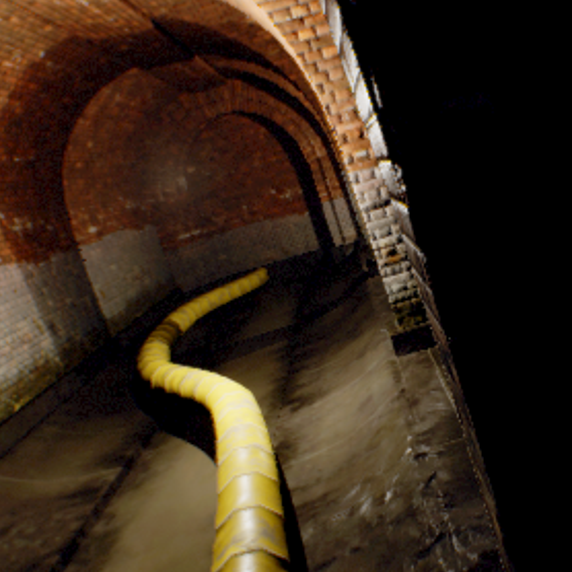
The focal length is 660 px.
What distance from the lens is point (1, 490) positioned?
22.9ft

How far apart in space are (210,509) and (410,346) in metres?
2.34

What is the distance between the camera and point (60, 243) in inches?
442

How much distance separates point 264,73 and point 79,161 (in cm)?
422

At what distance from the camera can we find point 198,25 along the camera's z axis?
969cm

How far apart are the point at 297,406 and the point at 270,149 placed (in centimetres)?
1052

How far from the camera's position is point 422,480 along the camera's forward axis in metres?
3.85

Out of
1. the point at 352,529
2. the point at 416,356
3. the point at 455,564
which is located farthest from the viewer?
the point at 416,356

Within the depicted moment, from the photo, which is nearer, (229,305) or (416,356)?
(416,356)

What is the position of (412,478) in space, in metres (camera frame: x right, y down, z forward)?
(0.80, 1.21, 3.97)

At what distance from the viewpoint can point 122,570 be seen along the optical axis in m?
5.19

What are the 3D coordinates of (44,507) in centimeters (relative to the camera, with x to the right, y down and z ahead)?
(-218, 210, 663)

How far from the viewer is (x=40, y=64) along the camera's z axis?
9466 millimetres

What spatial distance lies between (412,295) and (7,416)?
16.4 feet

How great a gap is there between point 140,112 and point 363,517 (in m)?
12.0

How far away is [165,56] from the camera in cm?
1132

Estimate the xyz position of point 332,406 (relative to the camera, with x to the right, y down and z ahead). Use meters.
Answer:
(0.50, 1.21, 6.55)

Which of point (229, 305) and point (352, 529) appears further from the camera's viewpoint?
point (229, 305)

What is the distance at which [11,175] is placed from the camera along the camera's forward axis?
10042 mm

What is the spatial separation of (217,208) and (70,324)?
270 inches

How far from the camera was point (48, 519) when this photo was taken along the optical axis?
250 inches

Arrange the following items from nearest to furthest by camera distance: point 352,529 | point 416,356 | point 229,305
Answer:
1. point 352,529
2. point 416,356
3. point 229,305

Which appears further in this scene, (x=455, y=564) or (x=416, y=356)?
(x=416, y=356)
